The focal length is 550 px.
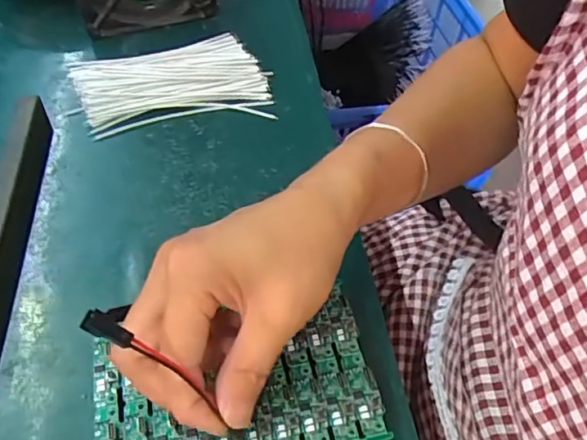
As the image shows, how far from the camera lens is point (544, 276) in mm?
238

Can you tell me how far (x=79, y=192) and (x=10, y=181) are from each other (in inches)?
1.73

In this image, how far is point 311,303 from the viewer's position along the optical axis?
24.2 centimetres

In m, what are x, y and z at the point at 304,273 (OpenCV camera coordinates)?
(0.005, 0.023, 0.239)

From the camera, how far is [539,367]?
25.6 cm

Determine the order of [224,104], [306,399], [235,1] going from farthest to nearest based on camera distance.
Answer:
[235,1] → [224,104] → [306,399]

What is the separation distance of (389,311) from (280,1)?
0.331 metres

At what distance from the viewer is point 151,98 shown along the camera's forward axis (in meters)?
0.435

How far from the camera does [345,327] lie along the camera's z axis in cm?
30.0

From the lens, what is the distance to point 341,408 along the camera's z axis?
273mm

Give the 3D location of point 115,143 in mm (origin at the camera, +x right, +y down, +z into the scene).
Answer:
(-136, -58, 419)

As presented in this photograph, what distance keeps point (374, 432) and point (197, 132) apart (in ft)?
0.857

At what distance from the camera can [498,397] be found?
333 mm

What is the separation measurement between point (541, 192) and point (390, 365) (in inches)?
5.32

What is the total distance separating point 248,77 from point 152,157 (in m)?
0.110

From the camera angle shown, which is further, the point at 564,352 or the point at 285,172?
the point at 285,172

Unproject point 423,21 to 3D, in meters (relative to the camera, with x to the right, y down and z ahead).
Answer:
(0.300, -0.456, 1.264)

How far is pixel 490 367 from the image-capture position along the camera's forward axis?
1.123 ft

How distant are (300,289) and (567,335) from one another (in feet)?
0.368

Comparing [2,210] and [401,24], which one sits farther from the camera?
[401,24]

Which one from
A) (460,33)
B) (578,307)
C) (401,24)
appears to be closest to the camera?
(578,307)

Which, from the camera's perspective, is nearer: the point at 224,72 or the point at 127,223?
the point at 127,223

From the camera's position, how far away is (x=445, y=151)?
0.341 m
